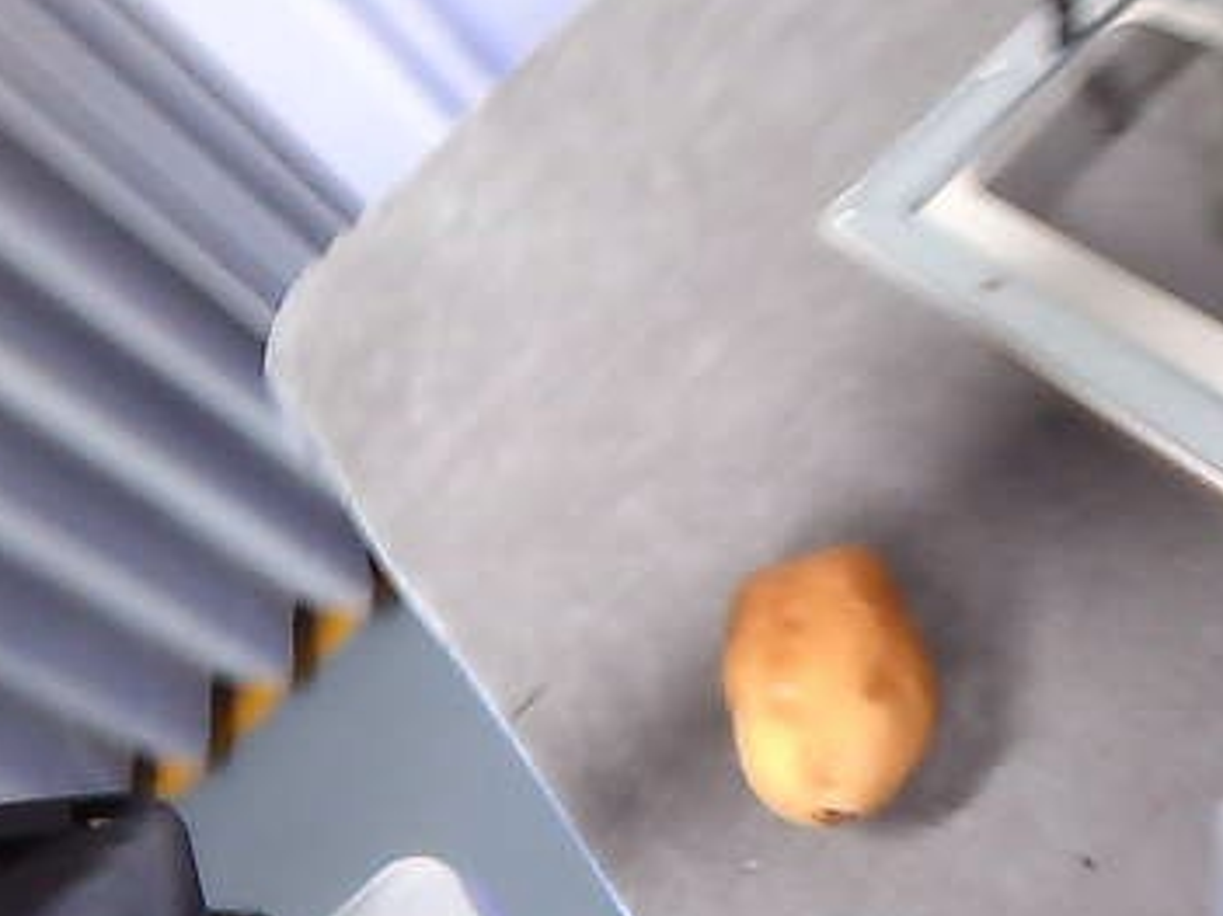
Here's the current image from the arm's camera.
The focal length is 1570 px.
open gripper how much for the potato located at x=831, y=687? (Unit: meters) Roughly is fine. 0.06 m or so.
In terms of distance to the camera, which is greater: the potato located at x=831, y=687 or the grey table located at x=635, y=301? Looks like the grey table.
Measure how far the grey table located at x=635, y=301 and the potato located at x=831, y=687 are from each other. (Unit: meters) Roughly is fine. roughly 0.27 m
